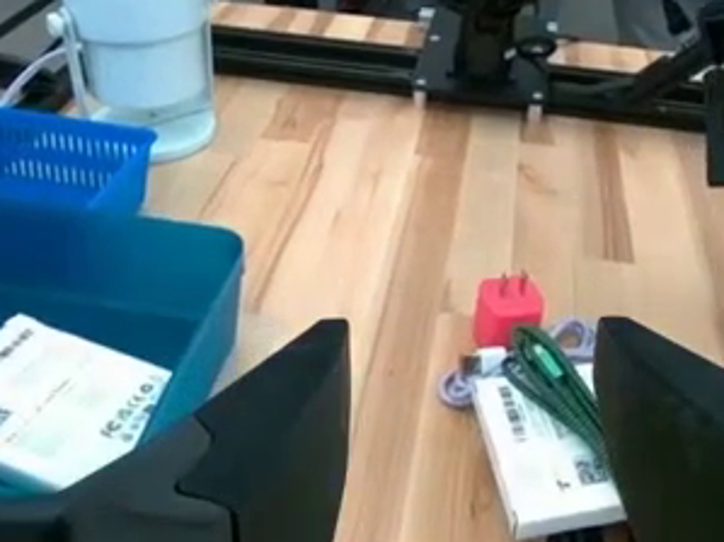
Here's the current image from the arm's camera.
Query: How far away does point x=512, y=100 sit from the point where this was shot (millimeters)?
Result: 703 mm
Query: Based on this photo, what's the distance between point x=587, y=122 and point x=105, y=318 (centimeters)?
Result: 45.9 cm
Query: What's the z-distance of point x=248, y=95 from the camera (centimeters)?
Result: 72.9 cm
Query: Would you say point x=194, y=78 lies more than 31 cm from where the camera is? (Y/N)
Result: Y
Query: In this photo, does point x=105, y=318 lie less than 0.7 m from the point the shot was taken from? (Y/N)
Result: Y
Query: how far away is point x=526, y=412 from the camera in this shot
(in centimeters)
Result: 38.5 cm
